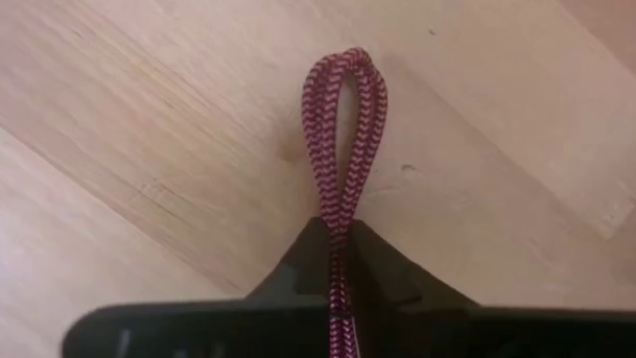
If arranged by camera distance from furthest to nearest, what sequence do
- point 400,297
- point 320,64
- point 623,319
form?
point 320,64 > point 400,297 > point 623,319

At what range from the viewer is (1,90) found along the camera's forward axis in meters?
0.100

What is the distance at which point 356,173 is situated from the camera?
102 millimetres

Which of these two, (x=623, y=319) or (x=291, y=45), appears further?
(x=291, y=45)

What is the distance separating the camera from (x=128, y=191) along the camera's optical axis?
10.4 cm

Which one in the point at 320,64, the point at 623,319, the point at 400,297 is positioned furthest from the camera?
the point at 320,64

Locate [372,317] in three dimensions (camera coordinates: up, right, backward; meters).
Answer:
(-0.029, 0.011, -0.071)

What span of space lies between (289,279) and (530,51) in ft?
0.337

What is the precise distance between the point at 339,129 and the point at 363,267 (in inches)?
1.81

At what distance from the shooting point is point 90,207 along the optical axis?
0.104 m

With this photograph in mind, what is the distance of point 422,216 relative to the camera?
11.0cm

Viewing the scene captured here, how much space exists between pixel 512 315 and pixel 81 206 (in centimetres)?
11.6

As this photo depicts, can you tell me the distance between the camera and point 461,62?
0.106m

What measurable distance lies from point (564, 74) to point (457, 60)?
35 millimetres

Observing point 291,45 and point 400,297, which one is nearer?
point 400,297

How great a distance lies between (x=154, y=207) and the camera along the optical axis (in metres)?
0.105

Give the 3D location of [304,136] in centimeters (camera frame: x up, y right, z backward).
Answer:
(1.3, -0.4, -10.3)

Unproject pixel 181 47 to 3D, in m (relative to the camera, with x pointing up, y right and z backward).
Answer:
(0.040, -0.041, -0.101)

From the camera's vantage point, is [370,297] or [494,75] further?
[494,75]

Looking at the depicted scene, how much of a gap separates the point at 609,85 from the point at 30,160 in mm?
183

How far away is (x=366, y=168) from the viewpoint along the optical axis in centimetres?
10.4

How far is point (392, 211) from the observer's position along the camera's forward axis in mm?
109

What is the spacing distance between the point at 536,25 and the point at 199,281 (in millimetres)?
134
